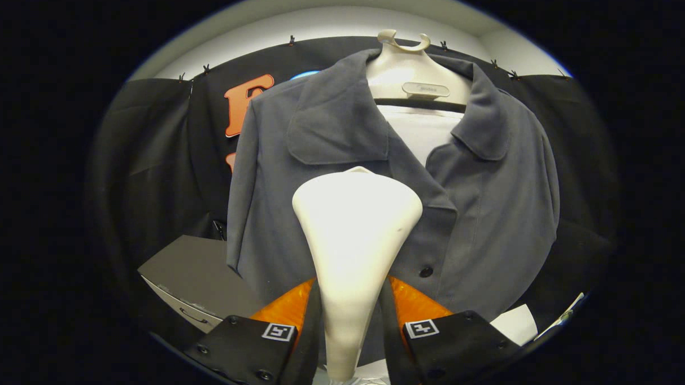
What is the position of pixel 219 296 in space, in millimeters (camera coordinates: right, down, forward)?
(-287, 263, 284)

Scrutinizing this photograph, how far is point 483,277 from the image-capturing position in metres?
0.161

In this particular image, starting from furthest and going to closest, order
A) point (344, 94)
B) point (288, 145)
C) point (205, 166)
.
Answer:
point (205, 166)
point (288, 145)
point (344, 94)

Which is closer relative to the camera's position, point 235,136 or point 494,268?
point 494,268

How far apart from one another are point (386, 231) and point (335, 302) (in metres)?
0.068

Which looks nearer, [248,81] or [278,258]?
[278,258]

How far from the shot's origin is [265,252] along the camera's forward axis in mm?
191

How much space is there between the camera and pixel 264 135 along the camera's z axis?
0.182m

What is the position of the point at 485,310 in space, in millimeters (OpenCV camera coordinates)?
(231, 216, 165)

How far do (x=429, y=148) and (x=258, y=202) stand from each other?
184mm

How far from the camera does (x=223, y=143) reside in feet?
2.704

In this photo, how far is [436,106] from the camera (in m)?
0.153

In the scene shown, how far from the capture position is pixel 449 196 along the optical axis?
0.153 metres

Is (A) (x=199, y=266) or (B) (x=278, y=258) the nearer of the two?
(B) (x=278, y=258)

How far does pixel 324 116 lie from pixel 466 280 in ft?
0.878

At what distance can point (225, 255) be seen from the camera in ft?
1.537

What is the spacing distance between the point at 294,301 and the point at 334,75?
0.222m

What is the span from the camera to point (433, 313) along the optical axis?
0.067 m

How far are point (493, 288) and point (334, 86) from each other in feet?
1.147

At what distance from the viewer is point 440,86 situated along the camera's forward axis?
0.450ft

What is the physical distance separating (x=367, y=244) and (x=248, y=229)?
134 mm

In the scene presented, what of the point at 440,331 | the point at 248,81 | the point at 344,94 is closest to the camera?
the point at 440,331

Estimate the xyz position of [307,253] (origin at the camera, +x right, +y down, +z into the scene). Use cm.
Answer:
(-3.9, 7.6, 18.9)
